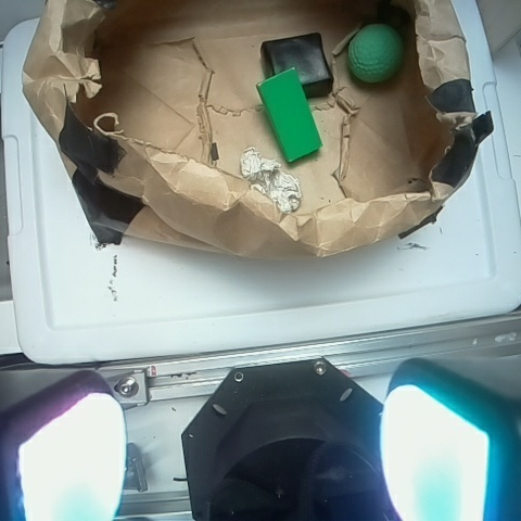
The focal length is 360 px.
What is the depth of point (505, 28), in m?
0.25
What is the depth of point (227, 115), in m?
0.28
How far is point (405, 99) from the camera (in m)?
0.28
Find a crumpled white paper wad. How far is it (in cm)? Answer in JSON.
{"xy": [272, 179], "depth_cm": 26.4}
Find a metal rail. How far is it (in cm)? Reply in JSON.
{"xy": [368, 348], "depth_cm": 27.5}
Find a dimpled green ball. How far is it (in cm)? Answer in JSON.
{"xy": [375, 54], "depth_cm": 25.3}
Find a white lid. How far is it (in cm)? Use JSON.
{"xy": [268, 292], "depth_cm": 27.7}
